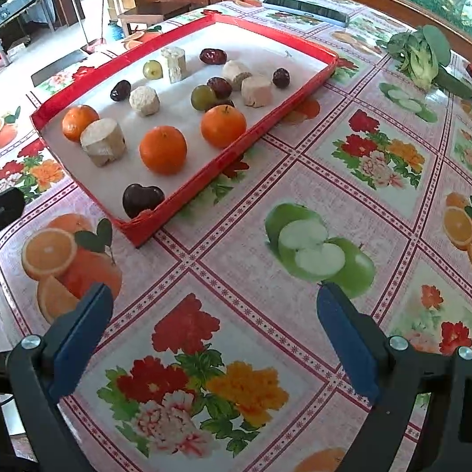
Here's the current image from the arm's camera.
> Toward the whiter sugarcane chunk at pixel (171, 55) in the image: is the orange at pixel (164, 147) moved up or down?
up
> in the photo, does the pale cut cylinder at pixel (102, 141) have to go down or up to get to the whiter sugarcane chunk?
up
> Is the orange at pixel (164, 147) less than 8 cm wide? (Y/N)
Y
> Would the orange at pixel (164, 147) need to be nudged right or left to be horizontally centred in the image?
right
